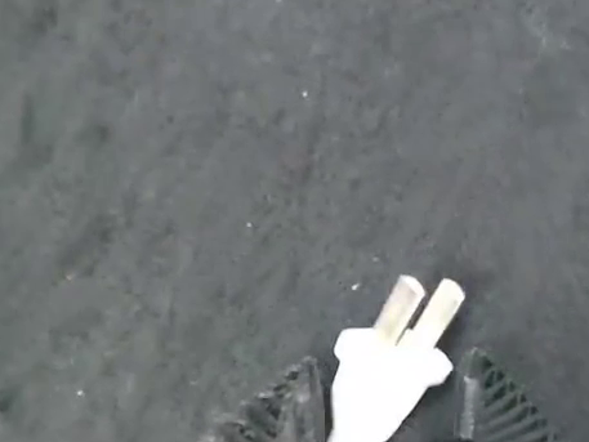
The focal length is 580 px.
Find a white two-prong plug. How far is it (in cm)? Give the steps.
Location: (375, 387)
Edge pixels: (334, 349), (410, 413)
Size in the image = √((410 − 334)² + (413 − 349)²) = 99 px
Real size ≈ 2.0 cm
Distance = focal length × real size / size in the image = 580 × 2.0 / 99 = 11.7 cm
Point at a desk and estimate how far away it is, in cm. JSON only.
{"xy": [124, 155], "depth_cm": 11.1}
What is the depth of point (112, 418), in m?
0.120
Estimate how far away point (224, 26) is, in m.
0.109
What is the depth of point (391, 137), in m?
0.115
